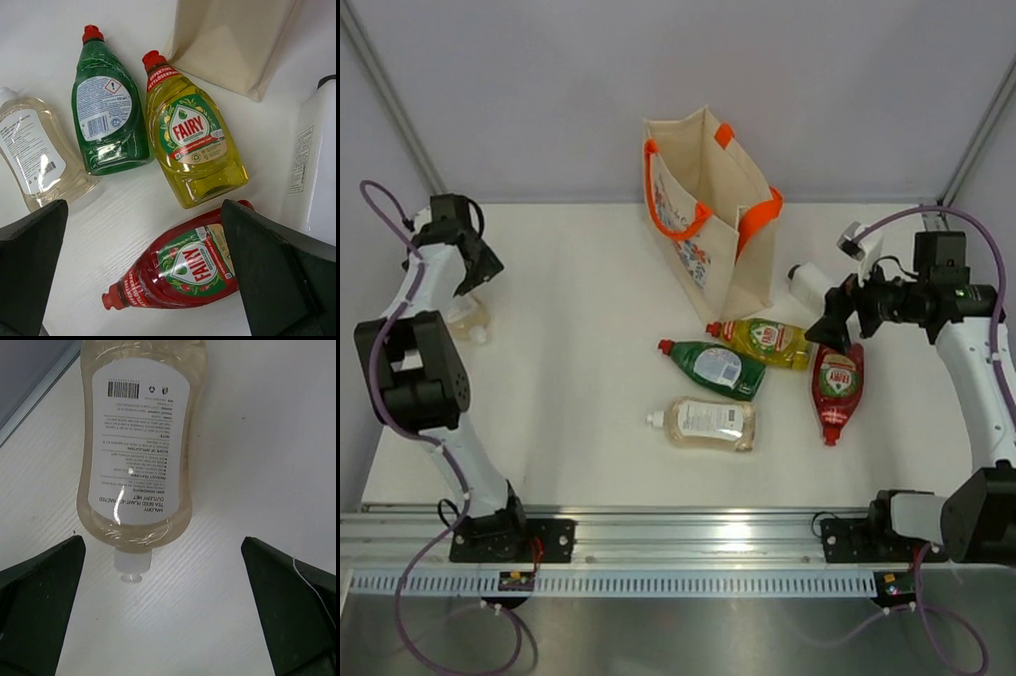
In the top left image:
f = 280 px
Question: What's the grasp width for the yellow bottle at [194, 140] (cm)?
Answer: 9.1 cm

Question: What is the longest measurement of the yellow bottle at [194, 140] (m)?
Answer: 0.203 m

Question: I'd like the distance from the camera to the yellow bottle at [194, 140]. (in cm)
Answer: 31.6 cm

